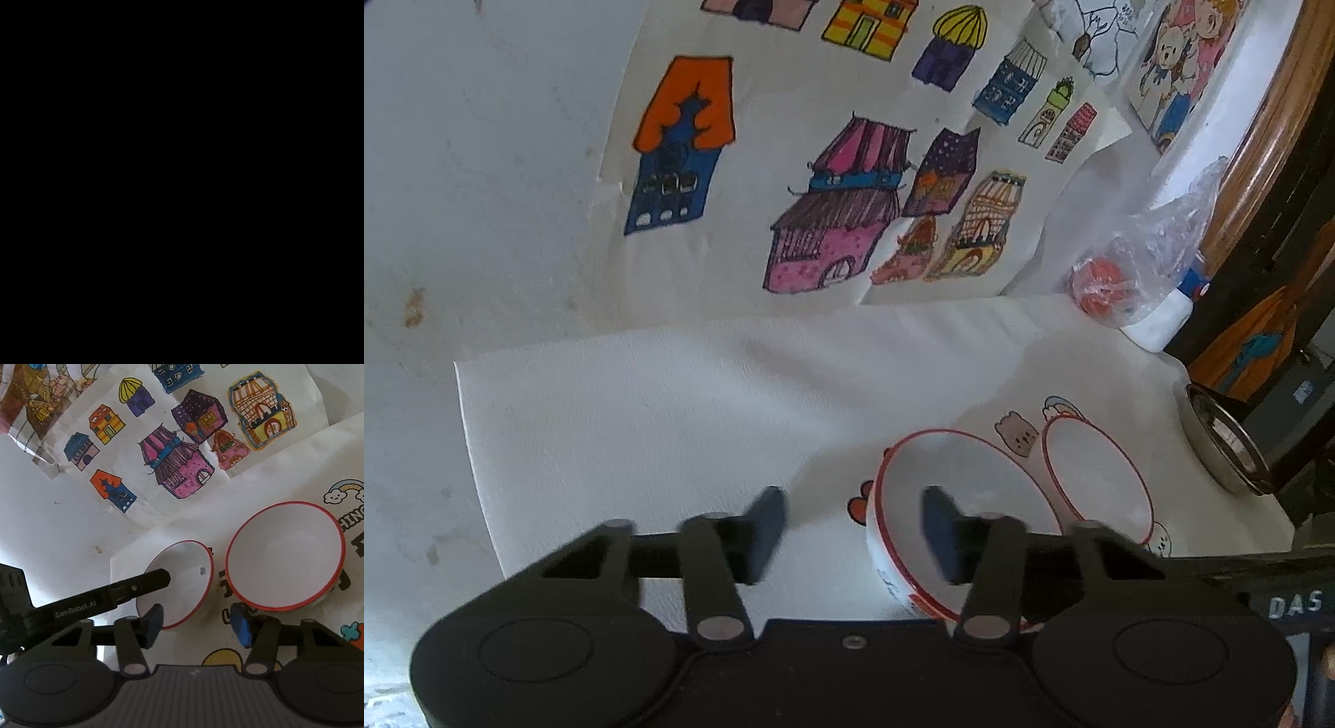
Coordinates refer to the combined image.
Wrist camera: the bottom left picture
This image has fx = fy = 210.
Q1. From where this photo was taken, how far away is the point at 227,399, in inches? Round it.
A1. 8 inches.

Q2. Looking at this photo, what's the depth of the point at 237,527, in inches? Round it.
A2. 9 inches.

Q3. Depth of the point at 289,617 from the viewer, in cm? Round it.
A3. 14 centimeters.

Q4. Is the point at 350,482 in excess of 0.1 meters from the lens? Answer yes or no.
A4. Yes.

